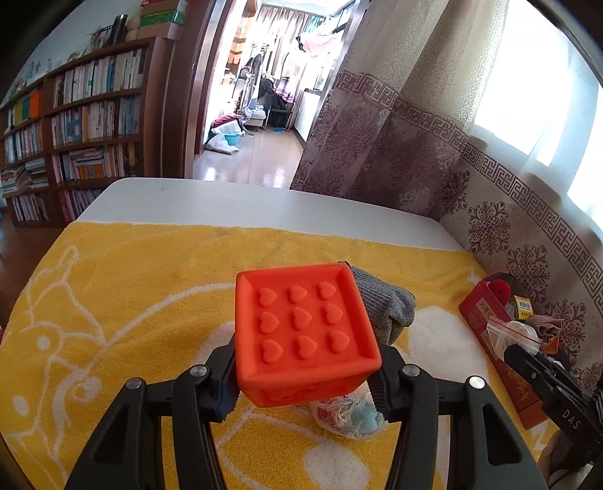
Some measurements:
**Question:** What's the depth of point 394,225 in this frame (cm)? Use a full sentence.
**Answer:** In this image, the depth of point 394,225 is roughly 44.2 centimeters.

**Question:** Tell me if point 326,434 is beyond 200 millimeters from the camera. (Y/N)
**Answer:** N.

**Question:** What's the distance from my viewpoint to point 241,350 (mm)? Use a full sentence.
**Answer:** The depth of point 241,350 is 78 millimeters.

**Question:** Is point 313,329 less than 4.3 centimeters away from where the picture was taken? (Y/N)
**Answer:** N.

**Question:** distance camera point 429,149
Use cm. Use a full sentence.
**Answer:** Measured from the camera, point 429,149 is 42.1 centimeters away.

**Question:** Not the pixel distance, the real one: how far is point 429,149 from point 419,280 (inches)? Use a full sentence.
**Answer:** The actual distance between point 429,149 and point 419,280 is close to 12.8 inches.

